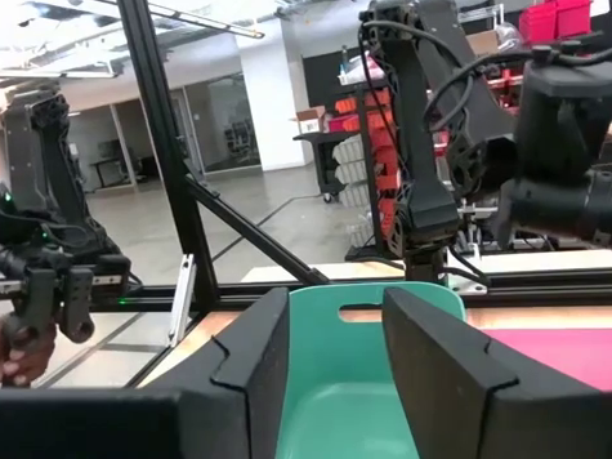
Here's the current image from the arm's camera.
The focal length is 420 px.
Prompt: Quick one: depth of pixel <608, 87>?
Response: 266 millimeters

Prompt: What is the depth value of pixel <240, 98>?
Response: 5245 millimeters

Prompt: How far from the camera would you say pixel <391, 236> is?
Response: 594 millimeters

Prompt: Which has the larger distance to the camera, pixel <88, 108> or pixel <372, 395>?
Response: pixel <88, 108>

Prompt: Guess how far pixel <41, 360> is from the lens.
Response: 392 millimeters

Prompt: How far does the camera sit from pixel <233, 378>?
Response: 60 millimeters

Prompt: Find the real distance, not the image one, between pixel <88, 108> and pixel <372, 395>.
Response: 5553 millimeters

